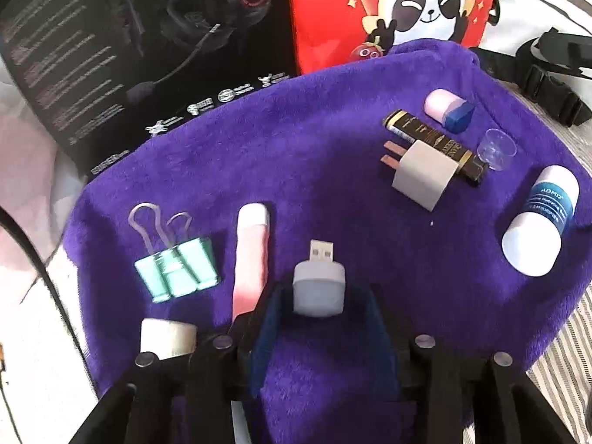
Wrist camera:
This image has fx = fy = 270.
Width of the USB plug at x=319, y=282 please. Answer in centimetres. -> I'd estimate 2 cm.
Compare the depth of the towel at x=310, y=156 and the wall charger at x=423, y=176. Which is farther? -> It's the towel.
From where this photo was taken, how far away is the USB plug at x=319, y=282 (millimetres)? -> Estimated at 111 mm.
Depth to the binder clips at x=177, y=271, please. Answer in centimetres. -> Maybe 12 cm.
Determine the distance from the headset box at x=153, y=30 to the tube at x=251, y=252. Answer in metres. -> Looks like 0.16 m.
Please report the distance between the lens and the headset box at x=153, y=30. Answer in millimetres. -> Estimated at 112 mm.
